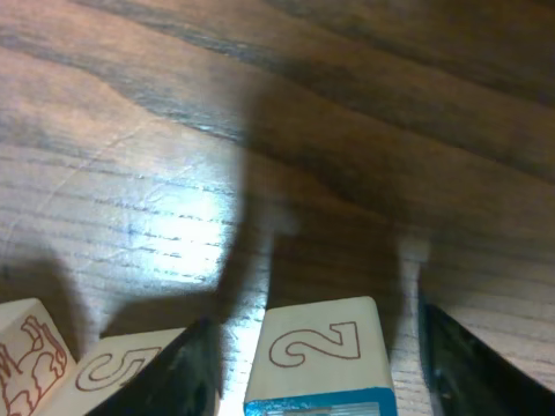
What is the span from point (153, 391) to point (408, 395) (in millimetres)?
77

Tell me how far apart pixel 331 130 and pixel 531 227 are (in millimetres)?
54

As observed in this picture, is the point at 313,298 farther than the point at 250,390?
Yes

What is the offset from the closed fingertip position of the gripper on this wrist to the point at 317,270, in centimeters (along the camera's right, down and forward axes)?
(0.3, -1.8, 0.1)

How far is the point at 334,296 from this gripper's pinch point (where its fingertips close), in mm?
14

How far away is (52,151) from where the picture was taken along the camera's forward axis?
0.305 feet

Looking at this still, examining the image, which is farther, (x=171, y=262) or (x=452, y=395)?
(x=171, y=262)

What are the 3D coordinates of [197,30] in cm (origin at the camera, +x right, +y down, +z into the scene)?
(-1.7, -3.7, 8.0)

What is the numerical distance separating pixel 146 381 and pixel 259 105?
0.059m

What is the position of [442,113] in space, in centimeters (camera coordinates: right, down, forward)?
(3.6, -2.1, 7.9)

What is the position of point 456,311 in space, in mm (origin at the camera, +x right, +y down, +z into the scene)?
(47, 27, 95)

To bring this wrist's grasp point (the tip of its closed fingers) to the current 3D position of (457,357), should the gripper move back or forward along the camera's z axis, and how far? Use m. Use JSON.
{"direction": "back", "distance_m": 0.026}

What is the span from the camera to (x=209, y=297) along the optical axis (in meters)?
0.102

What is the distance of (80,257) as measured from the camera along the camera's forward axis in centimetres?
10.2

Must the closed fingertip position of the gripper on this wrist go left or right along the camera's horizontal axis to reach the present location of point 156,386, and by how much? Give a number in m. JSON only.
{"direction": "left", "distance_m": 0.028}

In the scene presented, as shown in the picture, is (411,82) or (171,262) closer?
(411,82)

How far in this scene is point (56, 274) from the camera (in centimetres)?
10.5

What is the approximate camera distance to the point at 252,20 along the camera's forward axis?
0.078 meters

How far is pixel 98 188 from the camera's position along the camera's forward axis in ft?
0.311

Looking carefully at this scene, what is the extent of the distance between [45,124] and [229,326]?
0.221 ft

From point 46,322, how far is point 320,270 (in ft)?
0.254

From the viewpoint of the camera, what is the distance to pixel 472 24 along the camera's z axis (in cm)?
7.3

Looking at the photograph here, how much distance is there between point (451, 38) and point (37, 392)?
12.9 cm

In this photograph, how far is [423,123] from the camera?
0.264 ft

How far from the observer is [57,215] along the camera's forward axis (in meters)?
0.099
